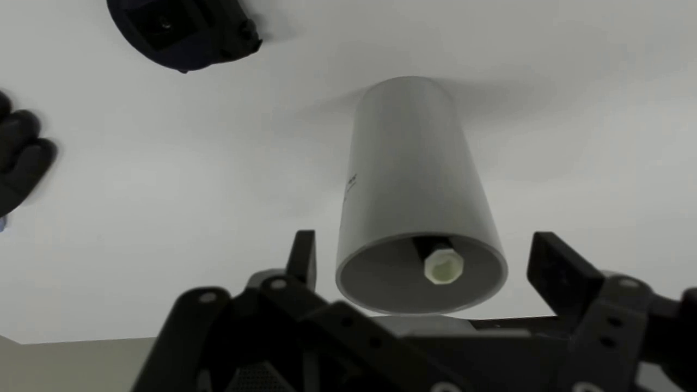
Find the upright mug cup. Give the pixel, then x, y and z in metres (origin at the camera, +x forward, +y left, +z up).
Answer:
[408,174], at (0.197, -0.029, 0.012)

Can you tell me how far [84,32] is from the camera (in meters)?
0.240

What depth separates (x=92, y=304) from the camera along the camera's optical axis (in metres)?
0.532

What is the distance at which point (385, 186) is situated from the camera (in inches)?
7.74

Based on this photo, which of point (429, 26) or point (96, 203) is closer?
point (429, 26)

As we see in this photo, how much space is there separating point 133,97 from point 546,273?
0.901 feet

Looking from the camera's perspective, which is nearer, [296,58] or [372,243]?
[372,243]

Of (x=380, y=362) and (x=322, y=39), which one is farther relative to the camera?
(x=322, y=39)

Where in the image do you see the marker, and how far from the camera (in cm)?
(444, 265), 16.6 cm

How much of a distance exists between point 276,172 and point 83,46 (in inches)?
5.98

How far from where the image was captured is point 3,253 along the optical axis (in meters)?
0.438

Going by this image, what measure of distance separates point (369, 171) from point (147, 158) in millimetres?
205

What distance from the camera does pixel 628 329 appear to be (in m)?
0.089

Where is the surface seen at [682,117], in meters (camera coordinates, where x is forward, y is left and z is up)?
(0.280, -0.232, 0.056)

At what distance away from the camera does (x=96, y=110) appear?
285 millimetres

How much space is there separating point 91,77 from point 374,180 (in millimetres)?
205

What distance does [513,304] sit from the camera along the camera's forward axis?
1.655 feet

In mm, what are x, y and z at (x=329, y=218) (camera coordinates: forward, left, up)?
(380, 20, -19)

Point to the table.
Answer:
(218, 261)

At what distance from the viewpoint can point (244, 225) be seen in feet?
1.280
